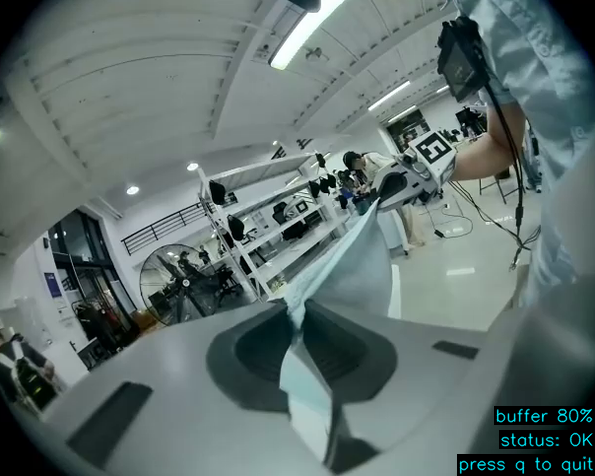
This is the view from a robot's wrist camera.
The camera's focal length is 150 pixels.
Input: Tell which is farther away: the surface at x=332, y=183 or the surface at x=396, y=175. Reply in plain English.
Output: Given the surface at x=332, y=183 and the surface at x=396, y=175, the farther one from the lens is the surface at x=332, y=183.
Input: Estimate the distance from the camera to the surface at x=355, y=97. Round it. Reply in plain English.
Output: The surface at x=355, y=97 sits 263 centimetres from the camera.
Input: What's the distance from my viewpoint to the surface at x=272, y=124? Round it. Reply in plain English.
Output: The depth of the surface at x=272, y=124 is 259 centimetres.
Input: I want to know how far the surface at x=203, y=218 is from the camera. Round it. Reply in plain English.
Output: From the viewpoint of this photo, the surface at x=203, y=218 is 622 centimetres away.
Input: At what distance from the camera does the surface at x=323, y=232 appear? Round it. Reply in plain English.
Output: Relative to the camera, the surface at x=323, y=232 sits at a depth of 235 centimetres.
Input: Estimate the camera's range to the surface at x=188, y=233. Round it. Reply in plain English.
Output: The distance from the camera to the surface at x=188, y=233 is 577 centimetres.
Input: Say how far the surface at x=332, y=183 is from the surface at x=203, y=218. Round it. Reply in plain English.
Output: The surface at x=332, y=183 and the surface at x=203, y=218 sit about 628 centimetres from each other.
